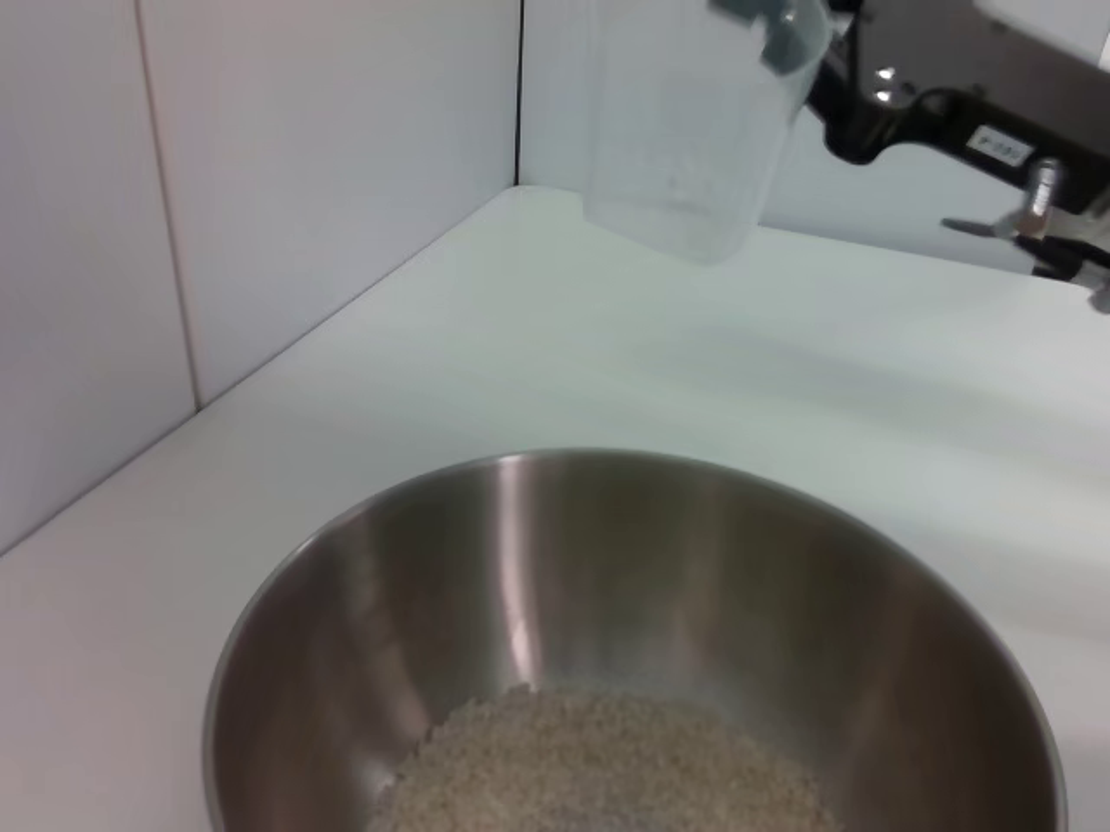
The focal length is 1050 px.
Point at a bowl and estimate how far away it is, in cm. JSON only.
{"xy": [642, 572], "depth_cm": 38.9}
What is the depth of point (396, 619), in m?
0.354
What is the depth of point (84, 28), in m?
0.414
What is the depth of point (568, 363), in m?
0.609
